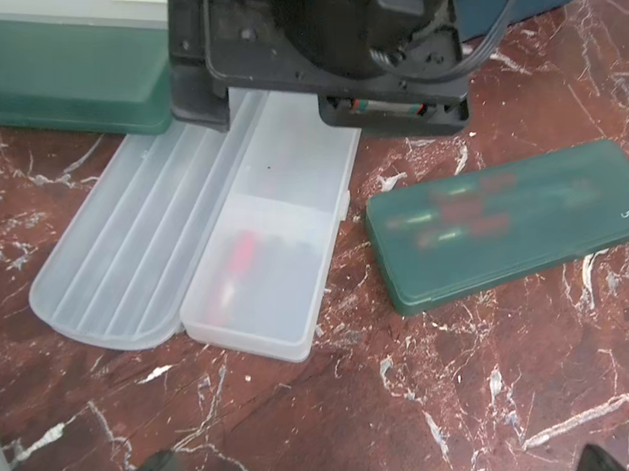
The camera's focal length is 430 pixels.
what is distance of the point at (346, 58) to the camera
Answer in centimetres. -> 14.7 cm
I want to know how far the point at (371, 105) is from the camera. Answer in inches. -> 6.7 in
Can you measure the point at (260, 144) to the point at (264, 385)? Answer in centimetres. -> 14.3 cm
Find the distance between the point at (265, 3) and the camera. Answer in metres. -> 0.158 m
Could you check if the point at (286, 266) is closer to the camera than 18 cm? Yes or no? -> No
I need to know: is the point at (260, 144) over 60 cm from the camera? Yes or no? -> No
